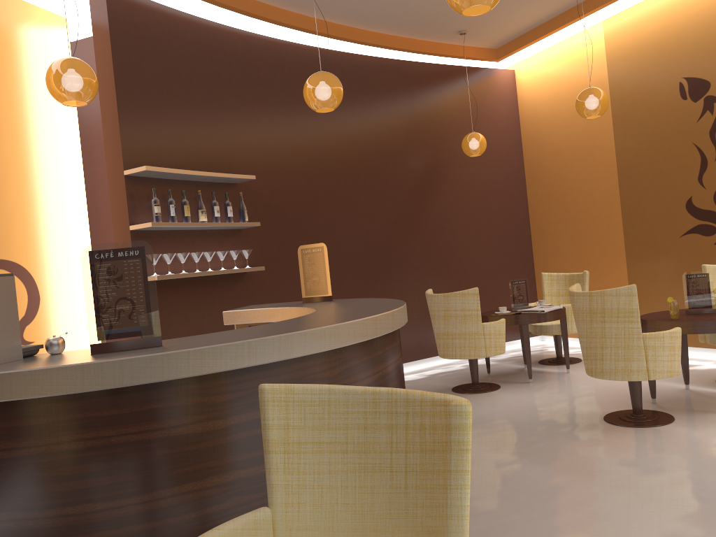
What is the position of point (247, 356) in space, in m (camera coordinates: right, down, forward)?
(-0.41, 0.32, 2.30)

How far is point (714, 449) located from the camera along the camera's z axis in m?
3.77

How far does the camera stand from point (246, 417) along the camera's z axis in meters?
2.34

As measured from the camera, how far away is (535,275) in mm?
8591

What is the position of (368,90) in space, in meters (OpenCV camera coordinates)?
(0.12, -2.11, 7.35)

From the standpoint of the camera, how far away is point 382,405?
1.72m

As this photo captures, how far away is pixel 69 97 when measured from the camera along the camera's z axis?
147 inches

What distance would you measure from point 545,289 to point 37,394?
20.6 ft

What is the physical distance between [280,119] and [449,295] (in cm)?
256

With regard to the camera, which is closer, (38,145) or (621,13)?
(38,145)

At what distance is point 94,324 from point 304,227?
14.3 feet

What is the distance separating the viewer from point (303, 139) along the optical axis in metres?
6.71

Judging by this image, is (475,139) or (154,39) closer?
(154,39)

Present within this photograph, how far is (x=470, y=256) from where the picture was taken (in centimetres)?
808

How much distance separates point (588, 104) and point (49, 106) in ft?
15.8

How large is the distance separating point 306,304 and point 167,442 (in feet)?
6.89

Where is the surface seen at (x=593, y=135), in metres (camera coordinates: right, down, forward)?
(2.85, -1.60, 7.50)

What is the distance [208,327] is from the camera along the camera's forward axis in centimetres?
561

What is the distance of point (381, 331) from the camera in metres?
2.85

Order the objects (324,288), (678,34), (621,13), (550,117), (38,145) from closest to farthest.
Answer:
(324,288), (38,145), (678,34), (621,13), (550,117)

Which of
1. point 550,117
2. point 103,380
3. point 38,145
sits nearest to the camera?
point 103,380

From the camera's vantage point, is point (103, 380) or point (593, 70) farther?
point (593, 70)

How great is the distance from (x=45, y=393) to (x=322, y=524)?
1.05 metres
